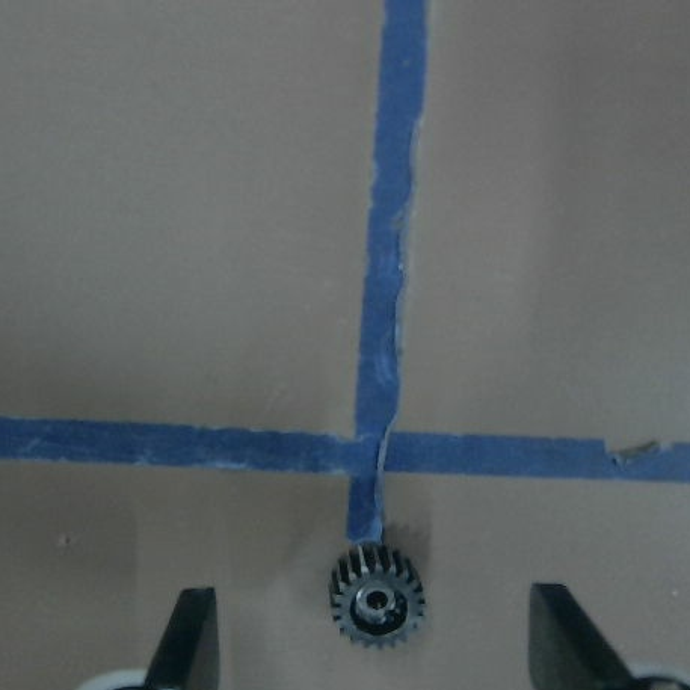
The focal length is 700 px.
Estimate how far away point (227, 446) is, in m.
0.162
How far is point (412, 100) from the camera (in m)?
0.150
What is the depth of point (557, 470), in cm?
16.7
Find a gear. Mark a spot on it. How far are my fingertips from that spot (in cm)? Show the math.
Where the fingertips would meet: pixel (370, 616), depth ≈ 16.0 cm
Gear: pixel (378, 603), depth ≈ 16.6 cm
Ahead = object depth - fingertip depth = 16.6 - 16.0 = 0.6 cm
Right of the fingertips ≈ 0.2 cm
Down from the fingertips ≈ -0.1 cm
Distance = √(ahead² + right² + down²) = √(0.6² + 0.2² + (-0.1)²) = 0.6 cm
